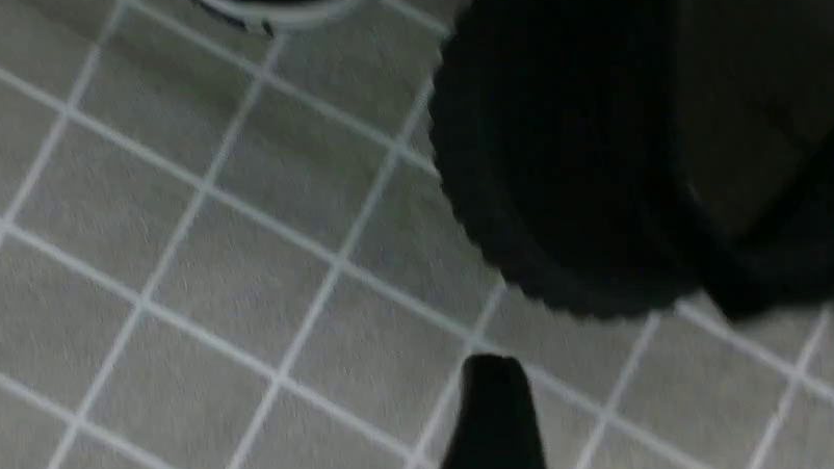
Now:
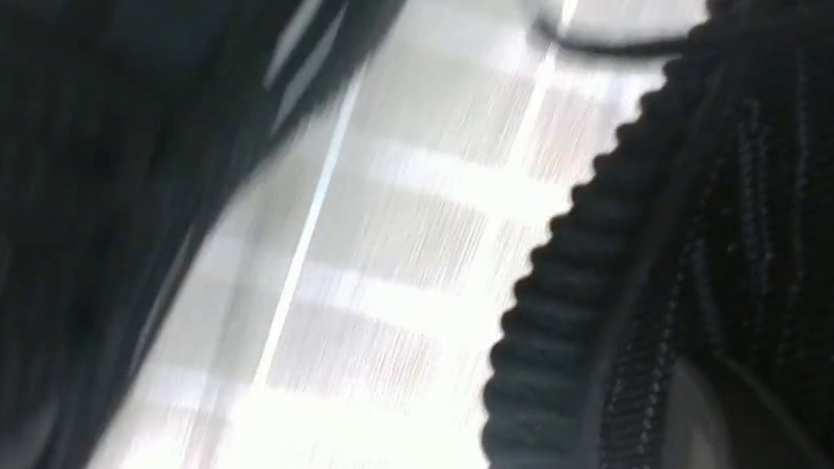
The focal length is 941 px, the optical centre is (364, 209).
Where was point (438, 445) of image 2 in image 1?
out of view
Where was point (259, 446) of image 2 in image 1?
out of view
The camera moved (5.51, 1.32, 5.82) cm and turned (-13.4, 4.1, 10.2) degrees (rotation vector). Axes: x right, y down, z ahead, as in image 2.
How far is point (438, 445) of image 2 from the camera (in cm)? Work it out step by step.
Same point in image 1: out of view, so can't triangulate
Depth ≈ 26.2 cm
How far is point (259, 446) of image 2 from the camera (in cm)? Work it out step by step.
Same point in image 1: out of view, so can't triangulate
Depth ≈ 25.8 cm
